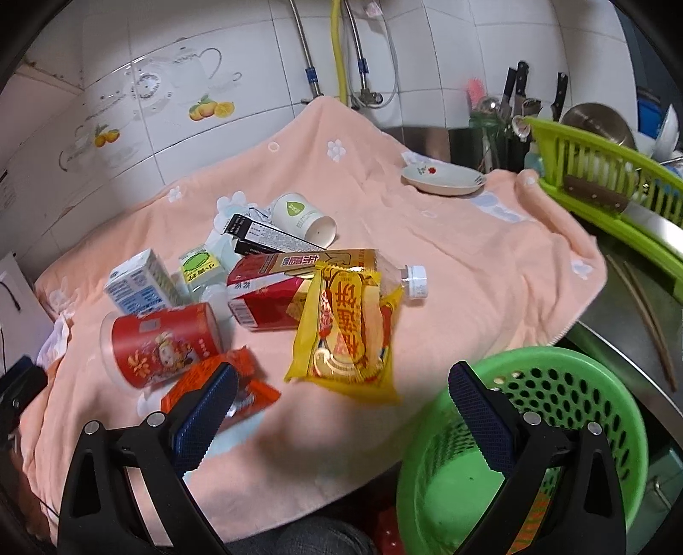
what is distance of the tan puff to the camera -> Not in frame
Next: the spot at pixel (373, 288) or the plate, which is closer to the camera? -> The spot at pixel (373, 288)
